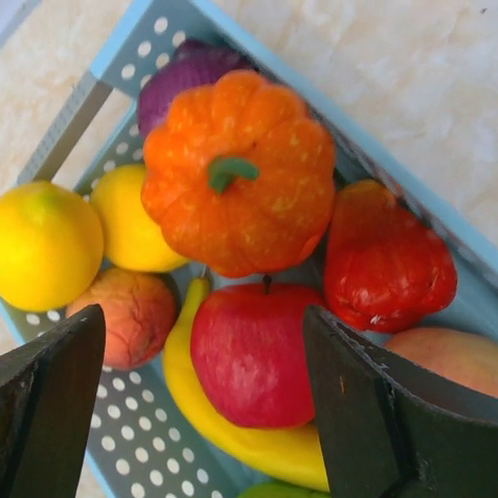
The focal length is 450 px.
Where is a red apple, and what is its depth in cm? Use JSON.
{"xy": [247, 344], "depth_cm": 20.5}
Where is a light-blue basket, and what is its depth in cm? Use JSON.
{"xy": [155, 462], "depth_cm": 25.7}
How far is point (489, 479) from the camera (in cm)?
5.4
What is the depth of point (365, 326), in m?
0.21
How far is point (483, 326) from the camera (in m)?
0.22
